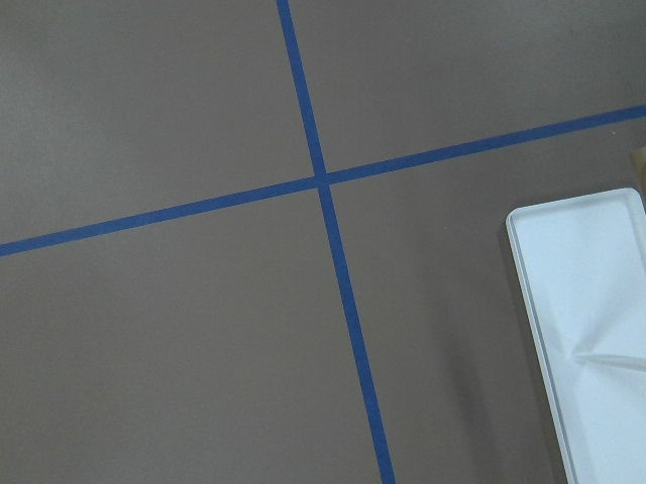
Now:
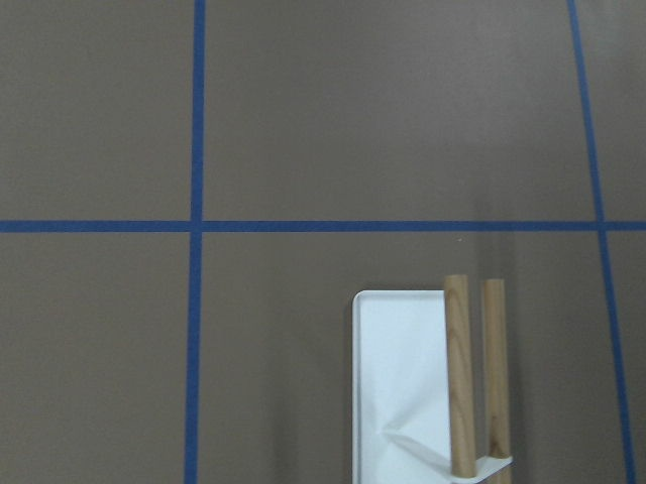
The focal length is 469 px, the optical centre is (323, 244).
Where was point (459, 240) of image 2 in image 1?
[613, 131]
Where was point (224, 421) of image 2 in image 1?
[397, 371]
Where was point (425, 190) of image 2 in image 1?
[559, 85]
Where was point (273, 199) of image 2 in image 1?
[393, 135]
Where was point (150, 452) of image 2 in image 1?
[331, 412]
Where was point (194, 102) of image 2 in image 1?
[291, 58]
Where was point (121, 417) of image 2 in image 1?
[295, 382]
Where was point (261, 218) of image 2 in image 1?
[386, 157]
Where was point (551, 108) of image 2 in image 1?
out of view
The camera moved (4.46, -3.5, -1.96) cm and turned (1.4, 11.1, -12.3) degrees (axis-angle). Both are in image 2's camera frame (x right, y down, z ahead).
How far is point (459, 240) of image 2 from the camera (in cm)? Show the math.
Same point in image 1: (613, 131)
Lens distortion: small
Without the rotation = (613, 131) rotated by (-1.4, -11.1, 12.3) degrees = (513, 202)
Disparity in x = 513 − 459 = 54 px
Pixels from centre = 513 − 323 = 190 px
Depth = (focal length × move right − pixels from centre × move ahead) / disparity = (469 × 4.46 − 190 × (-1.96)) / 54 = (2091.74 − (-372.4)) / 54 = 2464.14 / 54 = 45.6 cm
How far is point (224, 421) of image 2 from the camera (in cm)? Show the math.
Same point in image 1: (397, 371)
Lens distortion: small
Without the rotation = (397, 371) rotated by (-1.4, -11.1, 12.3) degrees = (276, 386)
Disparity in x = 276 − 224 = 52 px
Pixels from centre = 276 − 323 = -47 px
Depth = (focal length × move right − pixels from centre × move ahead) / disparity = (469 × 4.46 − (-47) × (-1.96)) / 52 = (2091.74 − 92.12) / 52 = 1999.62 / 52 = 38.5 cm
